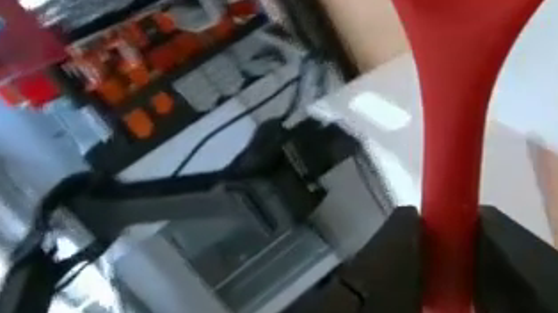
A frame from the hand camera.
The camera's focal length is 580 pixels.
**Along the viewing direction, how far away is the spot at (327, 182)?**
about 22.7 in

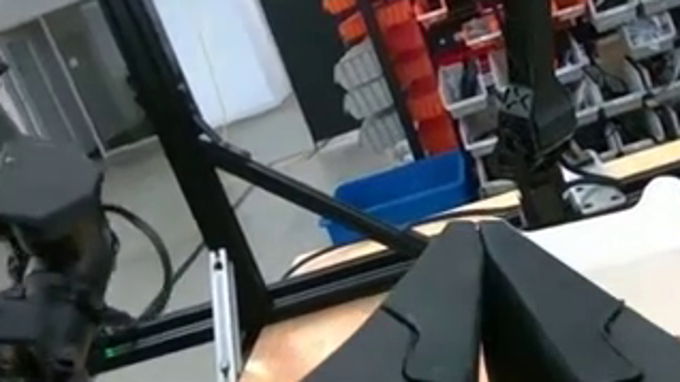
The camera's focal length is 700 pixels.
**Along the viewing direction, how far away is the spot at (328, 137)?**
about 193.8 in

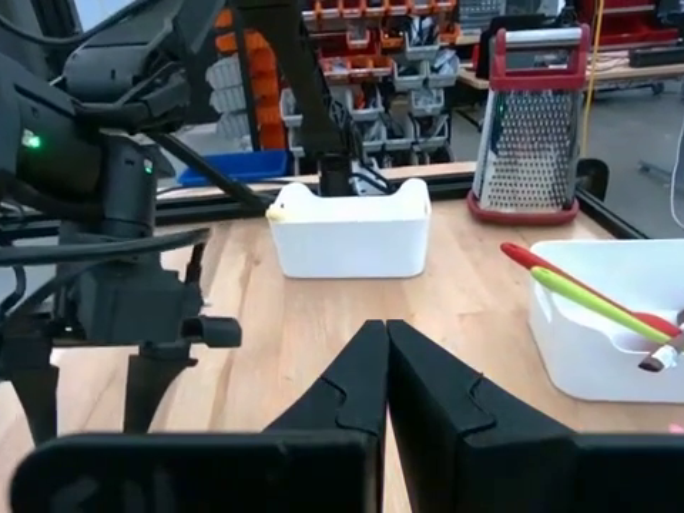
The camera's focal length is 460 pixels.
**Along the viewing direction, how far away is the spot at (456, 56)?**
about 85.0 in

